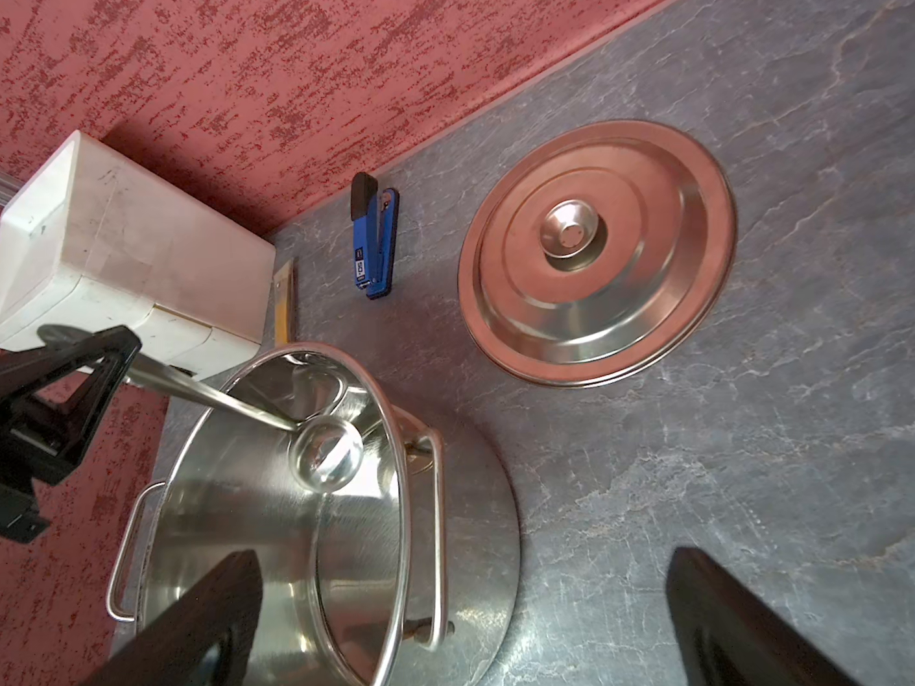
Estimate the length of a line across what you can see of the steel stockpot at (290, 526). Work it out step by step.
Actual size ≈ 29.0 cm
Endpoints: (187, 445), (481, 675)
Size in pixels = √((481 - 187)² + (675 - 445)²) = 373 px
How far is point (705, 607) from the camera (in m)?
0.081
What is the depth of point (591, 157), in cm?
43.9
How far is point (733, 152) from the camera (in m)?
0.377
